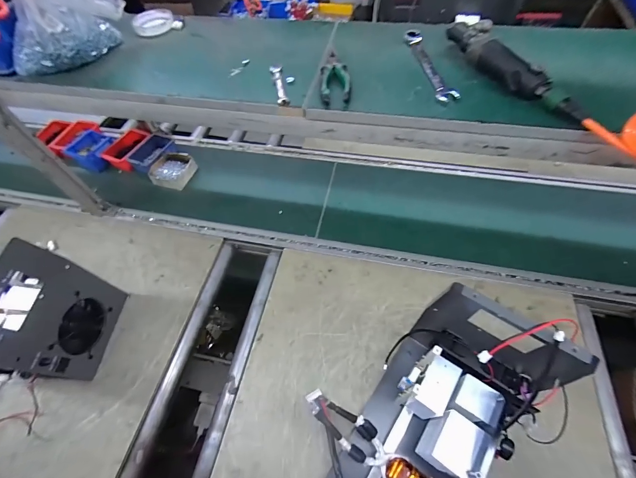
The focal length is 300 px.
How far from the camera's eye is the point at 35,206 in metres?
0.943

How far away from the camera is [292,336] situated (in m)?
0.678

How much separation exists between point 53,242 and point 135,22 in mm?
627

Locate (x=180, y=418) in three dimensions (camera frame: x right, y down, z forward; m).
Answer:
(-0.518, 0.673, 1.118)

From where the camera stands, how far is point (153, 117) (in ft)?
1.801

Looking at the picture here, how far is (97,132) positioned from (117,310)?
717 mm

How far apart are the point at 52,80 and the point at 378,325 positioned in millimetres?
825

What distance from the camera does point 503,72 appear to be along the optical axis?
450 millimetres

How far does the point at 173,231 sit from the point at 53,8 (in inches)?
20.09

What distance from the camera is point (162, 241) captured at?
2.746 feet

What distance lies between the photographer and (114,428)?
0.597m

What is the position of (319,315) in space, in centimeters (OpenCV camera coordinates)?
(0.5, 18.1, 70.0)

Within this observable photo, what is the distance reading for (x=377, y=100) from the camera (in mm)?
487

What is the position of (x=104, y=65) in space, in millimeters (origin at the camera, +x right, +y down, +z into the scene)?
(-441, -359, 615)

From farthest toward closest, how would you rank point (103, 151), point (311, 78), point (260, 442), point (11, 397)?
point (103, 151) > point (11, 397) > point (260, 442) > point (311, 78)

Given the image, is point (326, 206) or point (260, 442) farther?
point (326, 206)

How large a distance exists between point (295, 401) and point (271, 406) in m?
0.049

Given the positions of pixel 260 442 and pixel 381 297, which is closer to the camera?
pixel 260 442

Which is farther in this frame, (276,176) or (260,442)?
(276,176)

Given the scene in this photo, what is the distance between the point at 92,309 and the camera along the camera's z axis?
648 mm

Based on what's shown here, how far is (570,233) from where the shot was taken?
0.712 metres

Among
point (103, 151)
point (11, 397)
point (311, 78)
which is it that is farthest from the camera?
point (103, 151)

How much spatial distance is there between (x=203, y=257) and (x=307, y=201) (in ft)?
1.098
